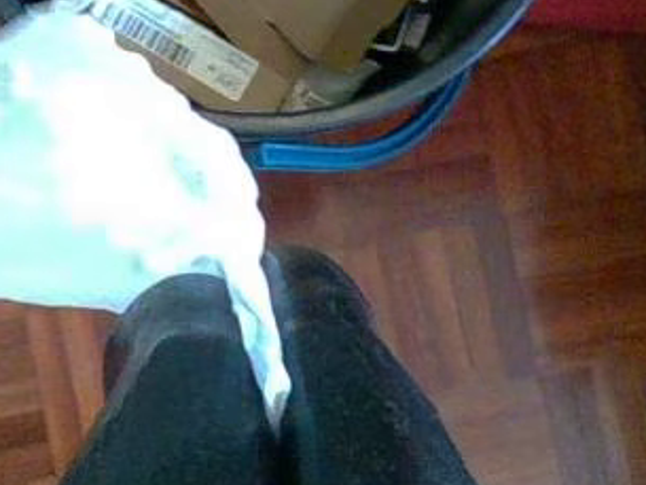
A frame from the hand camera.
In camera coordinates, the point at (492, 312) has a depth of 68.7 cm.
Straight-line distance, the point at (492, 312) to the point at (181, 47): 33.5 cm.
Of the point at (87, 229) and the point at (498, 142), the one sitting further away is the point at (498, 142).
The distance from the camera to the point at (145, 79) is 9.6 cm.
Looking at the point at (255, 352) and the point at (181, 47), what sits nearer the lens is the point at (255, 352).
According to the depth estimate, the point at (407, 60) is 47.1 cm from the camera.
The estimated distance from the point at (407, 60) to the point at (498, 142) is 23.5 cm.
